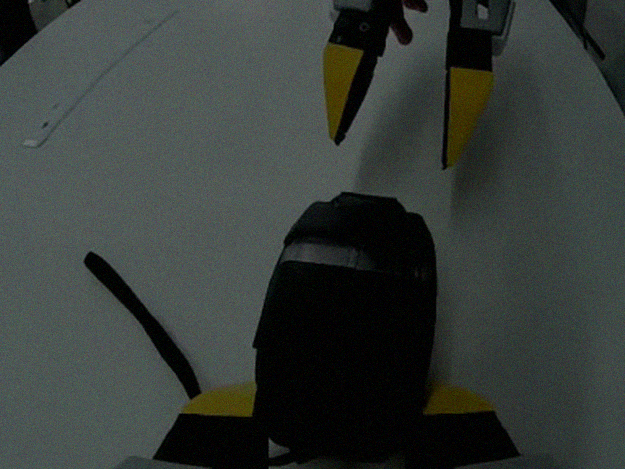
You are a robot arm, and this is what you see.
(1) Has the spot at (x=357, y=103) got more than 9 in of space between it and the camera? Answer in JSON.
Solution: {"estimate": false}
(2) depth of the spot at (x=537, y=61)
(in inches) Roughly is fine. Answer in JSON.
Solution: {"estimate_in": 11}
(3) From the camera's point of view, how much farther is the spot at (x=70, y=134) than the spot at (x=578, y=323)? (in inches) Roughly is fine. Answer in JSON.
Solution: {"estimate_in": 5}
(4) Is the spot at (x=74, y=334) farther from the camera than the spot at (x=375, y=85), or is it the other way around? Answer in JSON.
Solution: {"estimate": "spot at (x=375, y=85)"}
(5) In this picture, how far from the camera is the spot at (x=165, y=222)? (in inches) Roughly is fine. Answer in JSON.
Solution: {"estimate_in": 8}
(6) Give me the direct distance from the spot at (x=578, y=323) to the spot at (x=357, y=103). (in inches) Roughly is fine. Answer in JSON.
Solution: {"estimate_in": 7}
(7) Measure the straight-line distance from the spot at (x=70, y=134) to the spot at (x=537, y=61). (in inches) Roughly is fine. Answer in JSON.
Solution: {"estimate_in": 19}
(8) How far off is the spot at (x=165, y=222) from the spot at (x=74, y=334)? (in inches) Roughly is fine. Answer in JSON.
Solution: {"estimate_in": 4}
